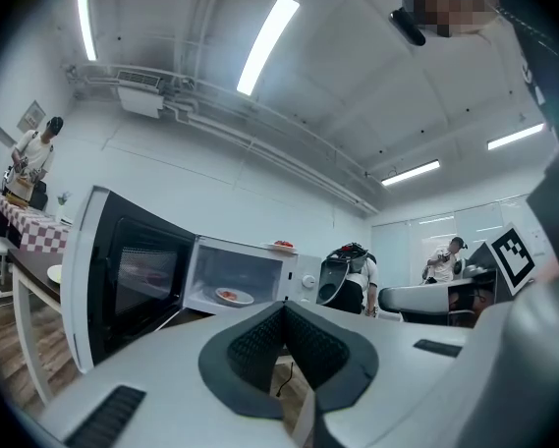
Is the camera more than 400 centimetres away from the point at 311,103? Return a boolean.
False
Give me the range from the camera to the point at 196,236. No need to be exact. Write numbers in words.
Forty-four centimetres
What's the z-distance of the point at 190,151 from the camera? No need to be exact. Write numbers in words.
Two hundred twenty-two centimetres
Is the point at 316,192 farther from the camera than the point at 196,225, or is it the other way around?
The point at 316,192
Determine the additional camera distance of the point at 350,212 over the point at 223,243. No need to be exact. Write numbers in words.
Three hundred thirty-three centimetres
